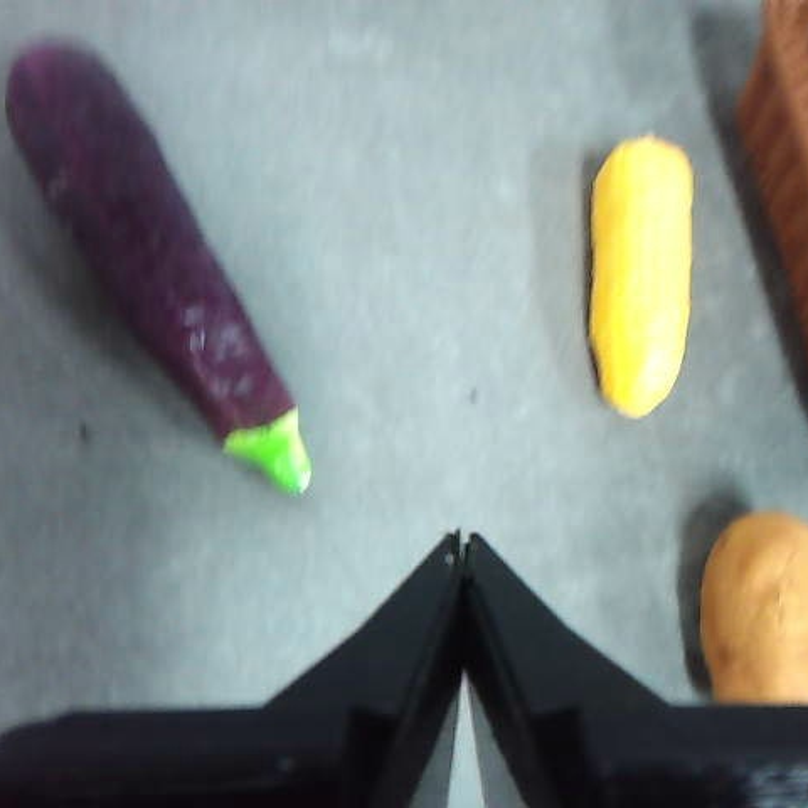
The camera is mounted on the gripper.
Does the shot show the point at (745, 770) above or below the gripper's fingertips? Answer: Below.
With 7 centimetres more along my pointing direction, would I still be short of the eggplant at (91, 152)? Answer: Yes.
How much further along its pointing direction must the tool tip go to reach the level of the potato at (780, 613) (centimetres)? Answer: 13.1 centimetres.
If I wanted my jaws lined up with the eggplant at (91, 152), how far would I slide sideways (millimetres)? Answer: Left: 116 millimetres.
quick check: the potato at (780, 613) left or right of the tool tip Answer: Right.
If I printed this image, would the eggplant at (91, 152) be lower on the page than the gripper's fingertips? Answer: No.
